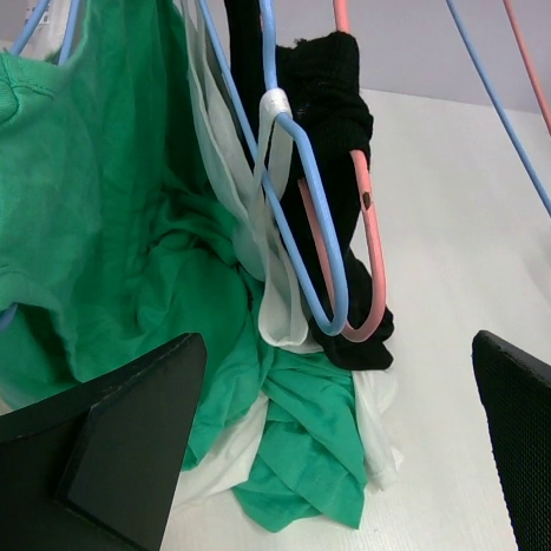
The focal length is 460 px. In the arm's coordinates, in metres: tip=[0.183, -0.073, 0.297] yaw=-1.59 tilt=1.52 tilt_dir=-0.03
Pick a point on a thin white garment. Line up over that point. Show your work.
Thin white garment: at (280, 292)
Going straight down, the gripper lands at: (227, 513)
Gap right in the image ≈ -0.003 m
Gap up in the image ≈ 0.091 m
Image right, in the arm's axes = (cos(yaw), sin(yaw)) = (cos(-1.59), sin(-1.59)) = (-0.019, -1.000)
Image up, in the arm's axes = (-sin(yaw), cos(yaw)) = (1.000, -0.019)
Move = gap right * image right + gap up * image up = -0.003 * (-0.019, -1.000) + 0.091 * (1.000, -0.019) = (0.091, 0.001) m
New position = tip + move = (0.183, -0.073) + (0.091, 0.001) = (0.274, -0.072) m
Length of the move = sqrt(0.091^2 + 0.001^2) = 0.091 m
Lined up already (within 0.02 m)? 0.091 >= 0.02, so no
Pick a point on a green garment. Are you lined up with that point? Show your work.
Green garment: at (87, 221)
Going straight down, the gripper lands at: (227, 513)
Gap right in the image ≈ -0.105 m
Gap up in the image ≈ 0.079 m
Image right, in the arm's axes = (cos(yaw), sin(yaw)) = (cos(-1.59), sin(-1.59)) = (-0.019, -1.000)
Image up, in the arm's axes = (-sin(yaw), cos(yaw)) = (1.000, -0.019)
Move = gap right * image right + gap up * image up = -0.105 * (-0.019, -1.000) + 0.079 * (1.000, -0.019) = (0.081, 0.103) m
New position = tip + move = (0.183, -0.073) + (0.081, 0.103) = (0.264, 0.030) m
Length of the move = sqrt(0.081^2 + 0.103^2) = 0.131 m
Lined up (within 0.02 m)? 0.131 >= 0.02, so no
